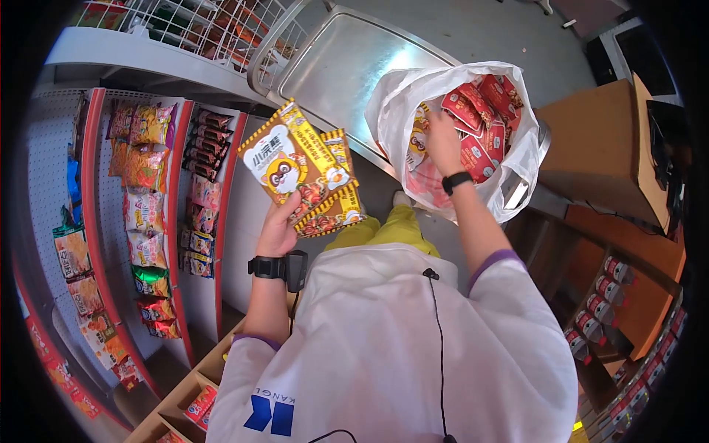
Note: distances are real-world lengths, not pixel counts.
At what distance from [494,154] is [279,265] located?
0.55 meters

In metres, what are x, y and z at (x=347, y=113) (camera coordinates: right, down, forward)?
(-0.042, -0.557, 1.133)

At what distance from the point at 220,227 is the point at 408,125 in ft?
2.87

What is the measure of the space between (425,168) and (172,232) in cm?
81.4

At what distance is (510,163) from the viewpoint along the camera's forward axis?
0.38 metres

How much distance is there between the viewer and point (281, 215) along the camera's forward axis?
32.8cm

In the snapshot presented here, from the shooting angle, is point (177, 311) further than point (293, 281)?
Yes

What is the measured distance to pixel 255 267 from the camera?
33.8 centimetres

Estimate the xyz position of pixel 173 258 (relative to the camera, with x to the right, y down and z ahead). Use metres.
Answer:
(-0.637, 0.144, 0.592)

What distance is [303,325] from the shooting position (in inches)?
12.74

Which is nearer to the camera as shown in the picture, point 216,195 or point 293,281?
point 293,281

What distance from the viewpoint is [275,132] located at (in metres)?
0.31

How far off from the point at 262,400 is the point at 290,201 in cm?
26.4

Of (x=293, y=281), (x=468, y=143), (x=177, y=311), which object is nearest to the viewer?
(x=293, y=281)

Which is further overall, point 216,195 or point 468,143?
point 216,195

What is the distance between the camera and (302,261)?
0.35 m

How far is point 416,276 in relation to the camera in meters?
0.29

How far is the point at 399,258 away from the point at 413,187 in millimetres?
180

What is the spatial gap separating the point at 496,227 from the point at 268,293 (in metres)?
0.39

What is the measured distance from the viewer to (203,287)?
0.92 m

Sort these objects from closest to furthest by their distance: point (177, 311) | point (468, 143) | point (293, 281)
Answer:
point (293, 281) < point (468, 143) < point (177, 311)

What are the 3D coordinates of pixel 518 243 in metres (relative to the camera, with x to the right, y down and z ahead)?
(0.907, 0.147, 1.012)

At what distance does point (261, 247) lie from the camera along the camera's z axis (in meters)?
0.34
